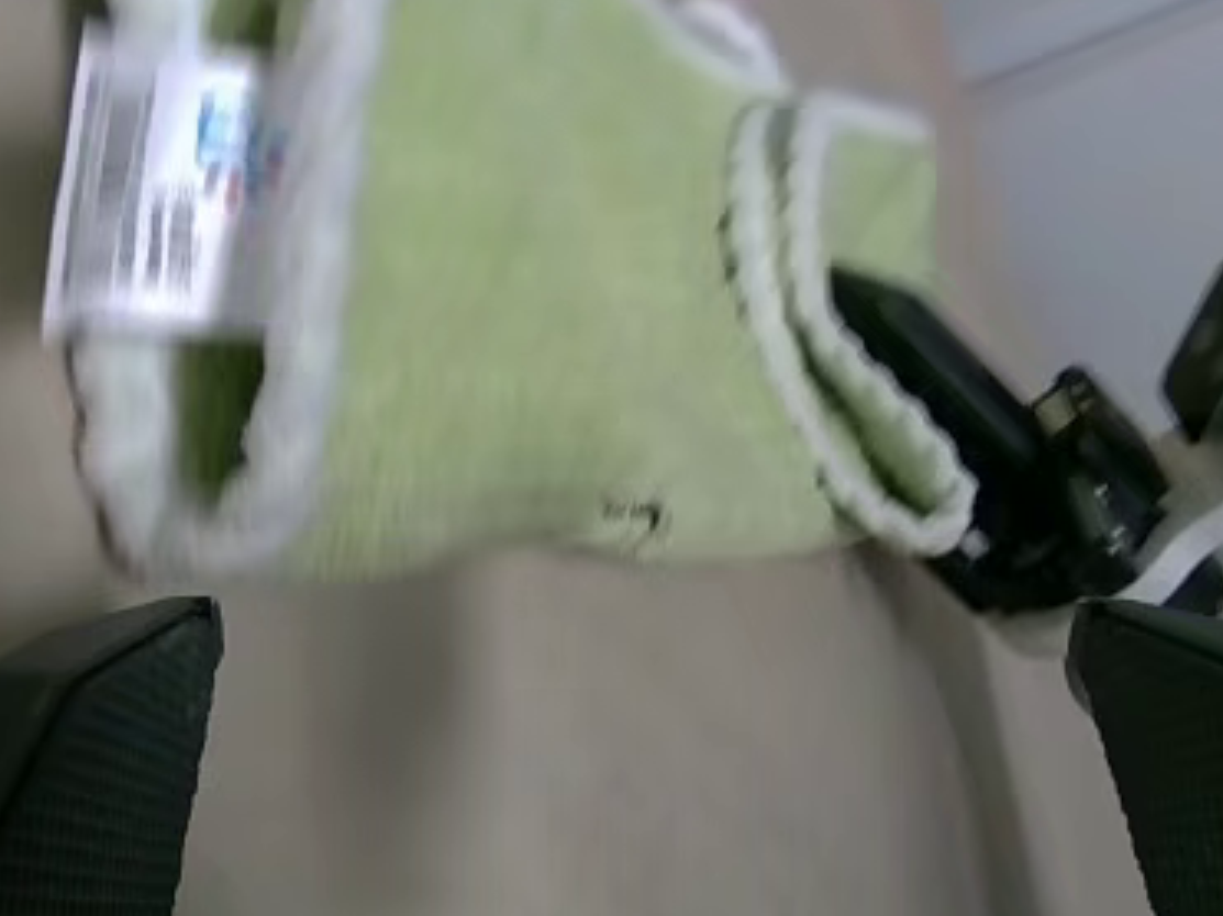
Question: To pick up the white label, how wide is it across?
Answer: 19 mm.

